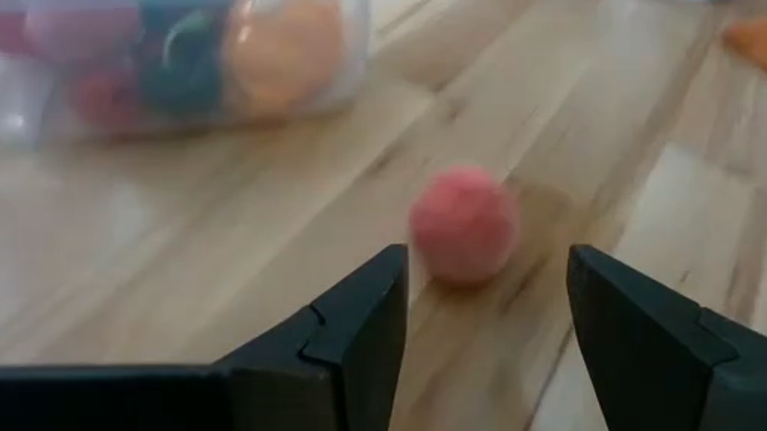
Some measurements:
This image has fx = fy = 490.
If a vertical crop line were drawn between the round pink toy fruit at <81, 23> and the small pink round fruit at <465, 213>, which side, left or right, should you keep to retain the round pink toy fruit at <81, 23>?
Left.
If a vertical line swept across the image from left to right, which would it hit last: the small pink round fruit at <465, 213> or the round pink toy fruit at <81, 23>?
The small pink round fruit.
